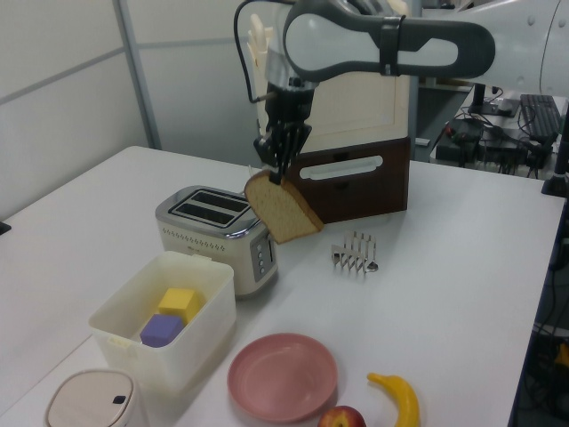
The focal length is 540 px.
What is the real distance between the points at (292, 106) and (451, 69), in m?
0.284
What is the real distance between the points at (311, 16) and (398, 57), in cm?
11.7
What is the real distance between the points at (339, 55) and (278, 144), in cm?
25.2
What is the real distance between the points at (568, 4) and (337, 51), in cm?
25.0
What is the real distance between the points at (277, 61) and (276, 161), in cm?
16.8
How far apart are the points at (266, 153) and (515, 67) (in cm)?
39.2
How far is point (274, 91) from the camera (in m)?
0.834
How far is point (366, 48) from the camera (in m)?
0.637
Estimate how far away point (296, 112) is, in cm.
84.0
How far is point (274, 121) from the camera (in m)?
0.853
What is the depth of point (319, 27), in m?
0.648
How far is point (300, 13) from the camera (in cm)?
66.2
